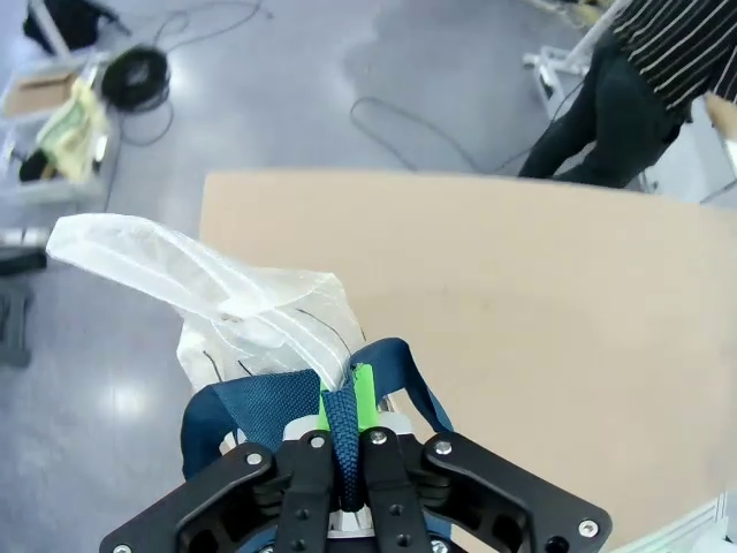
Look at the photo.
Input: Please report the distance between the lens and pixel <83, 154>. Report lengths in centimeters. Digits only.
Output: 132.9
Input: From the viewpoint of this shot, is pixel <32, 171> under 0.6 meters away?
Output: No.
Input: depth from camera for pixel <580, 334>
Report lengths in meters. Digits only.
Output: 0.547
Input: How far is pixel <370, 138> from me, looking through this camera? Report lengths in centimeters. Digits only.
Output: 165.4
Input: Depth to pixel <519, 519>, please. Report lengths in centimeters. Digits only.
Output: 7.6
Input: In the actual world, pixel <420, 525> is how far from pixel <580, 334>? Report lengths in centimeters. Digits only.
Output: 56.1
